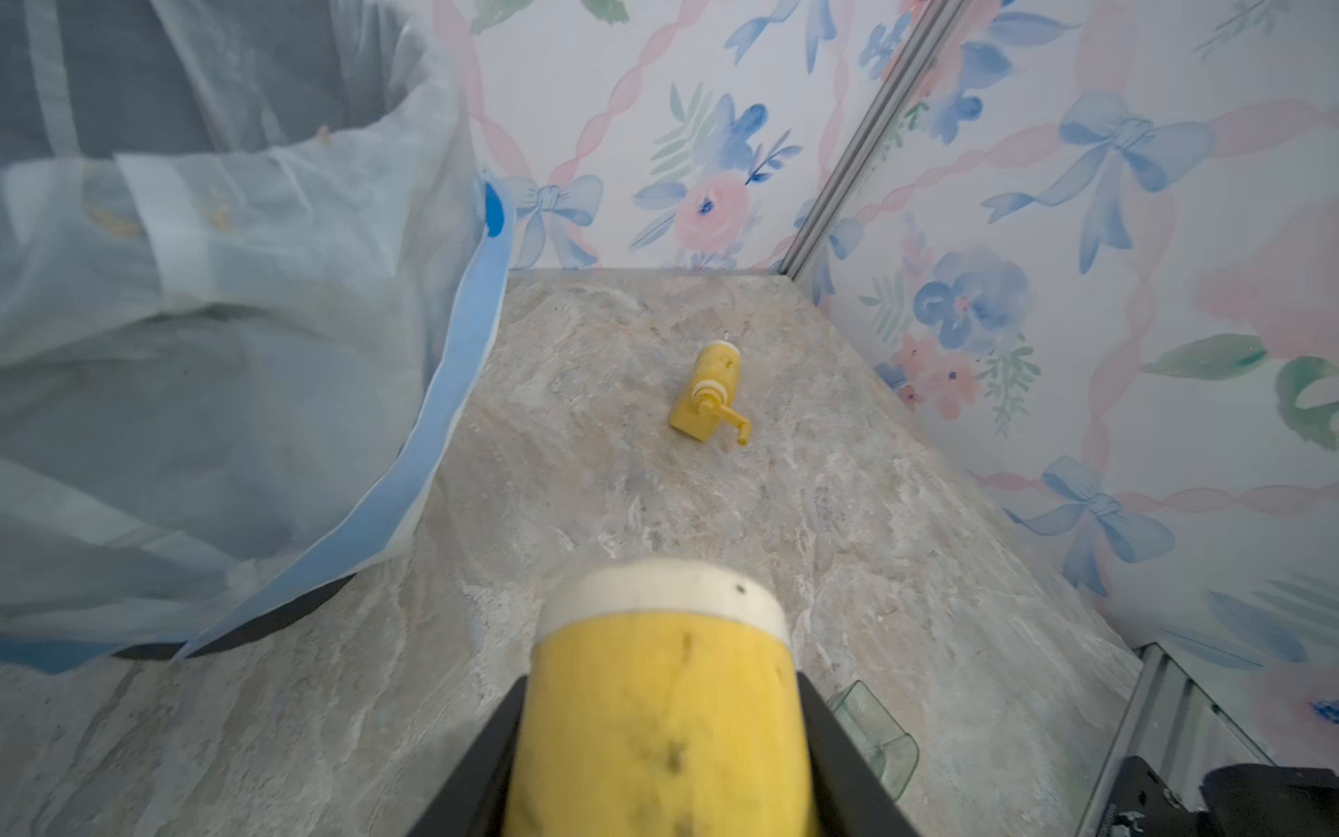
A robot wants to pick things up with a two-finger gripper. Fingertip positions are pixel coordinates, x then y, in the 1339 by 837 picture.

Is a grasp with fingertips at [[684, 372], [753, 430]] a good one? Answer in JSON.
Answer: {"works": true}

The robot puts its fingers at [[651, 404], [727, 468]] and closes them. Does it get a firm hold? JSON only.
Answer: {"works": false, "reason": "misses"}

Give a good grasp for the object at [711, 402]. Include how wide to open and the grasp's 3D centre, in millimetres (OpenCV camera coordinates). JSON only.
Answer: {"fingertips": [[669, 369], [745, 392]], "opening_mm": 86, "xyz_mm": [50, -43, 487]}

